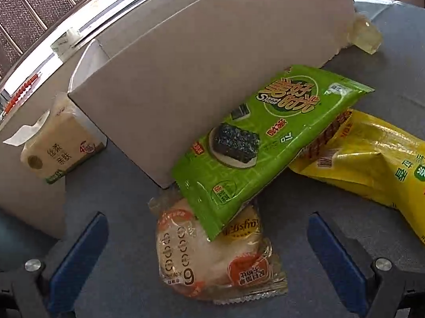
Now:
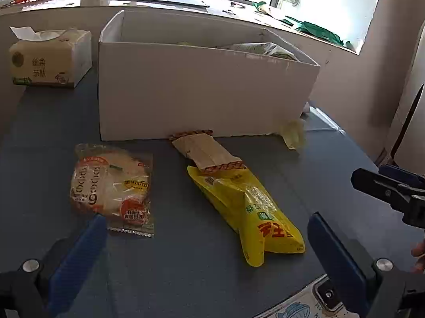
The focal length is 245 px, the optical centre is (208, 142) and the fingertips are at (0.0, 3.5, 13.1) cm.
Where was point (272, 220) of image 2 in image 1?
out of view
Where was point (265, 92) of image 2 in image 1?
[301, 4]
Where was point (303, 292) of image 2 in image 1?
out of view
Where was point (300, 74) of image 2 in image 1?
out of view
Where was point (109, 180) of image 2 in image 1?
[201, 239]
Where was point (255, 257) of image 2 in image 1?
out of view
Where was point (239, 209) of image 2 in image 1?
[385, 179]
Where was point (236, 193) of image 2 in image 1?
[369, 158]
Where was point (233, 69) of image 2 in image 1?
[247, 7]
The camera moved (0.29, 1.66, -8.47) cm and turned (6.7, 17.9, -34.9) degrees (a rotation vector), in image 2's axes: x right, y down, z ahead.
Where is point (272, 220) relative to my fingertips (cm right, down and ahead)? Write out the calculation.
Same point in image 1: out of view, so can't triangulate
Depth by eye ~ 19.7 cm
Right of the camera ~ 5.5 cm
Down from the camera ~ 6.7 cm
From the fingertips = (right, down, depth) - fingertips = (5.5, 6.7, 19.7) - (0.0, 3.5, 13.1) = (5.5, 3.2, 6.6) cm
If I closed now, would that point be between the fingertips? no
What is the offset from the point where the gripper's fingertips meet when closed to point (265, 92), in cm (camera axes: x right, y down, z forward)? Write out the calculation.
Same point in image 1: (301, 4)
Lens distortion: too large to triangulate
Depth by eye ~ 30.1 cm
Right of the camera ~ 7.2 cm
Down from the camera ~ -6.5 cm
From the fingertips = (right, down, depth) - fingertips = (7.2, -6.5, 30.1) - (0.0, 3.5, 13.1) = (7.2, -10.0, 17.0) cm
If I closed now, would that point be between the fingertips? no
